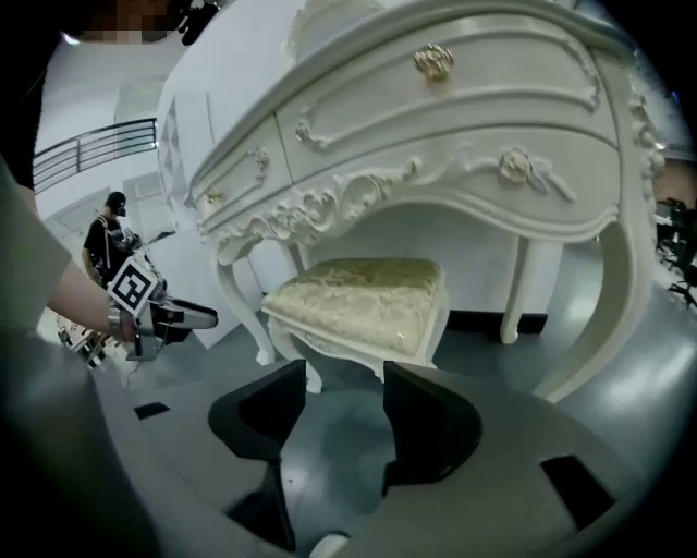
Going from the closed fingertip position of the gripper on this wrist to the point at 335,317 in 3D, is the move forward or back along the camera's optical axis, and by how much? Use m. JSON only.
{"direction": "forward", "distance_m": 0.117}

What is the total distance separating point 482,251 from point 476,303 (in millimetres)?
203

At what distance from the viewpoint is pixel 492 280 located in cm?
43.0

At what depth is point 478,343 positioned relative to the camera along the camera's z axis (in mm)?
499

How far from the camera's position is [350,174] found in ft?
0.517

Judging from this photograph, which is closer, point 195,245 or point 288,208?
point 288,208

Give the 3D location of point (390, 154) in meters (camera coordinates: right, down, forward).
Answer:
(0.039, -0.114, 0.128)

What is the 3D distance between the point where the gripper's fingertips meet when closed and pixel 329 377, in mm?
575

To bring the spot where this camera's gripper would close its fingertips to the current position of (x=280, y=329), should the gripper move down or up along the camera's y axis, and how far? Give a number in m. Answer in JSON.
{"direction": "down", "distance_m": 0.063}

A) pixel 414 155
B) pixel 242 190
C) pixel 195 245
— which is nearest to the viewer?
pixel 414 155

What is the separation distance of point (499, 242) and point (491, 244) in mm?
24

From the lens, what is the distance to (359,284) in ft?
0.929

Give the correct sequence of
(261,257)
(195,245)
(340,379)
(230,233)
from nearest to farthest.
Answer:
(230,233), (340,379), (195,245), (261,257)

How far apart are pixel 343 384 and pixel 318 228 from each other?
56.1 cm

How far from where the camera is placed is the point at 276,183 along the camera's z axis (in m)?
0.214

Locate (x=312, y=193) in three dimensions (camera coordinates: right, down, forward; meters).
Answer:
(-0.045, -0.107, 0.192)

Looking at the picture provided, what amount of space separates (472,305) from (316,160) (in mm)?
651

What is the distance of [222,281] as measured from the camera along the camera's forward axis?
0.477 metres

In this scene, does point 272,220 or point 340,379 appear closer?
point 272,220

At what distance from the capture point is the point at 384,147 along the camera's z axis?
12.7cm

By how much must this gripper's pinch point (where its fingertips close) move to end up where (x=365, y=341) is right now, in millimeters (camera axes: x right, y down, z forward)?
(28, 23, 83)

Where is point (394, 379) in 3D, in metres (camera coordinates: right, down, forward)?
(0.025, 0.055, 0.079)

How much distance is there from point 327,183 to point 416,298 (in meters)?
0.191

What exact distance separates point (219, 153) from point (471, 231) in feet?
2.129

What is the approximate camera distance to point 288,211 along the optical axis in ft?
0.729

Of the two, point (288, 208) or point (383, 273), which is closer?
point (288, 208)

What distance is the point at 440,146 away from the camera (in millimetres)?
101
